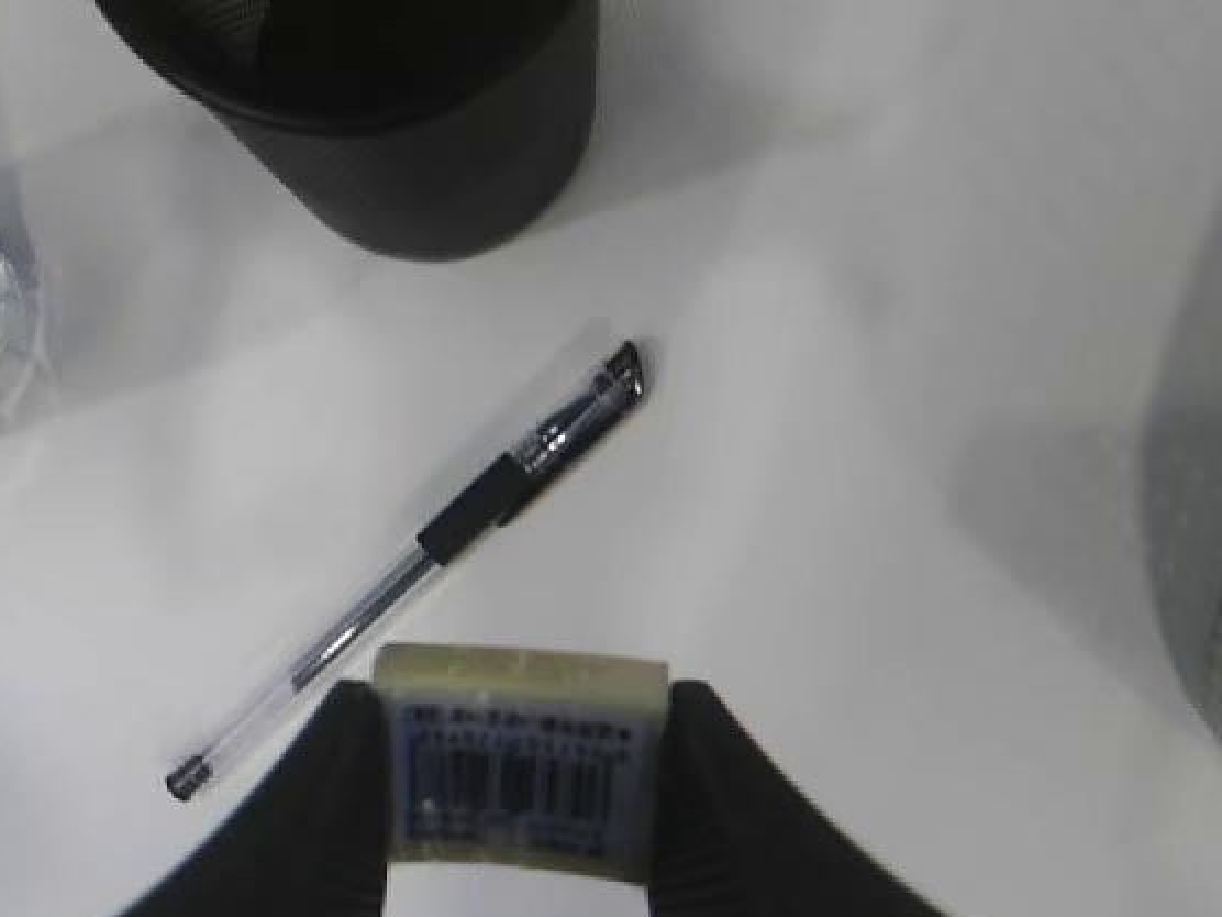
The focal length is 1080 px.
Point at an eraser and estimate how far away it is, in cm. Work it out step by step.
Position in the image: (519, 750)
Endpoints: (502, 865), (523, 648)
Apparent size = √((523 − 502)² + (865 − 648)²) = 218 px
True size ≈ 2.3 cm
Distance = focal length × true size / apparent size = 1080 × 2.3 / 218 = 11.4 cm
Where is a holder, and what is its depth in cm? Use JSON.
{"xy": [390, 122], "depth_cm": 15.9}
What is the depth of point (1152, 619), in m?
0.250
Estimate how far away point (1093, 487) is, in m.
0.251
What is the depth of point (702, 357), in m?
0.257
